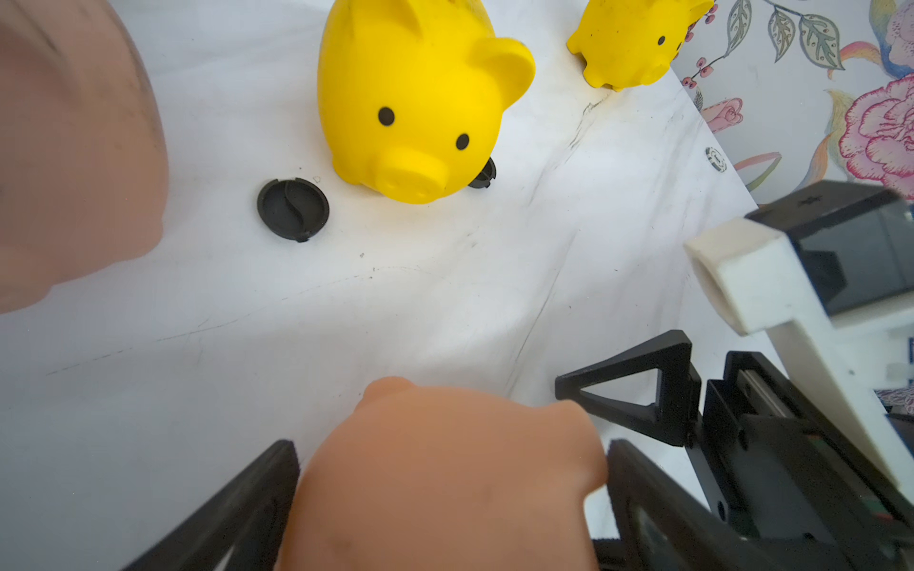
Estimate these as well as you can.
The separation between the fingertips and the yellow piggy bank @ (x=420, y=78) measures one hundred thirty-four millimetres.
